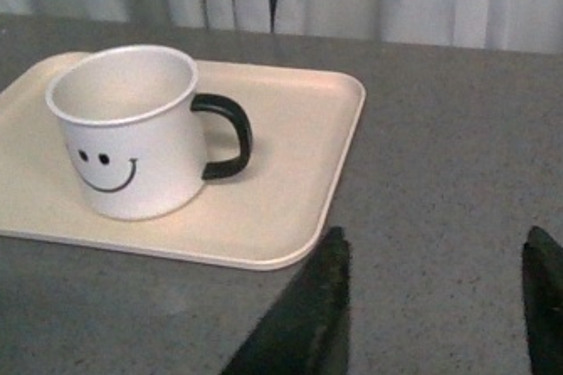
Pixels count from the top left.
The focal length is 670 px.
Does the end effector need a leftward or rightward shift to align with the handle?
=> left
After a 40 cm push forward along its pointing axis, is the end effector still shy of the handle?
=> no
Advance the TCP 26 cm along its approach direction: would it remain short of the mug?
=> yes
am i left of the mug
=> no
